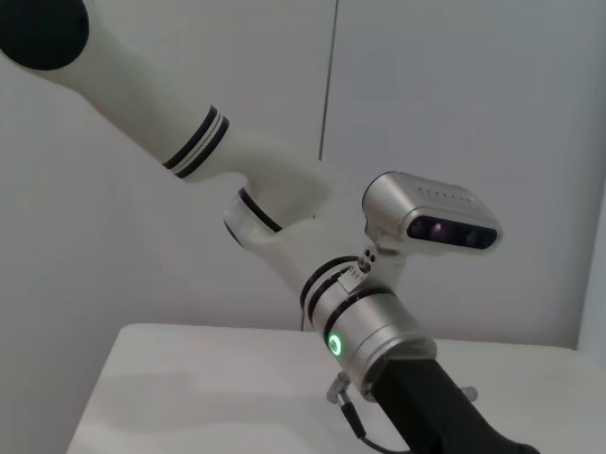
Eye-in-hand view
Could you tell me how far apart the point at (277, 359) and the point at (328, 108) really are, in m? Answer in a sentence. Answer: I get 0.290m.
What is the distance between the point at (63, 442) and the point at (345, 8), measured point to point, in m? Tell me briefly. Answer: Best guess: 0.618m.
Which object has the greater depth, the point at (277, 359) or the point at (63, 442)? Answer in a sentence. Answer: I'd go with the point at (63, 442).
From the camera's point of view, which is nearer: the point at (373, 428) or the point at (328, 108)? Answer in a sentence. Answer: I'd say the point at (373, 428).
The point at (468, 121) and the point at (7, 294): distance, in m? Tell me briefly. Answer: Best guess: 0.577m.
How far from the camera would you say the point at (345, 8) is, in m? Answer in a sentence. Answer: The point at (345, 8) sits about 0.759m away.
